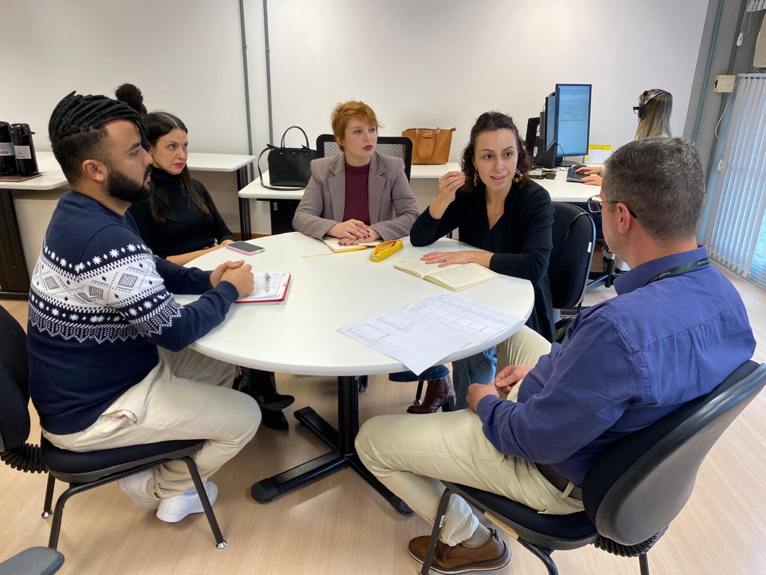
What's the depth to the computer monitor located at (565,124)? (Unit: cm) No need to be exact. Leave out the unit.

395

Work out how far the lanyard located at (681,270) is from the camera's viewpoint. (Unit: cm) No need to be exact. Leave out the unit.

151

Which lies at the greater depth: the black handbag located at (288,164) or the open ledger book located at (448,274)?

black handbag

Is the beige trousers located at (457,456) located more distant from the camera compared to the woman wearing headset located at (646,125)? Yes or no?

no

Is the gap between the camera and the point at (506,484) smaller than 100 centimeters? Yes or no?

no

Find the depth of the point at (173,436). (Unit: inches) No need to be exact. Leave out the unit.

72

